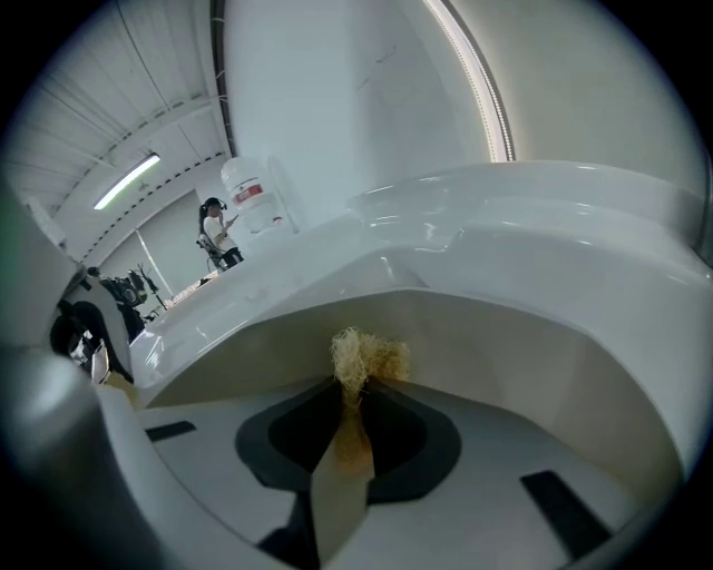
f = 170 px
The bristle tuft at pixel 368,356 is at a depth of 108 millimeters.
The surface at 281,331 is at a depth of 111 millimeters.
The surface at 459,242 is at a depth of 112 millimeters.
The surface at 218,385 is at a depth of 89 millimeters.
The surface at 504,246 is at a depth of 88 millimeters.
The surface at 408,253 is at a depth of 145 millimeters.
